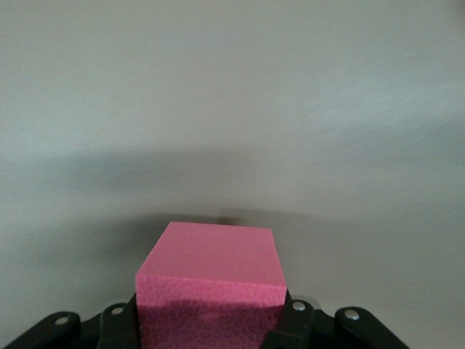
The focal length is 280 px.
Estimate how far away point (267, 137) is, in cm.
20.3
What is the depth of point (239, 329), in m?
0.113
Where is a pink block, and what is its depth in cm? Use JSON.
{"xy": [211, 283], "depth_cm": 10.8}
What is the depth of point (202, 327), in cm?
11.4
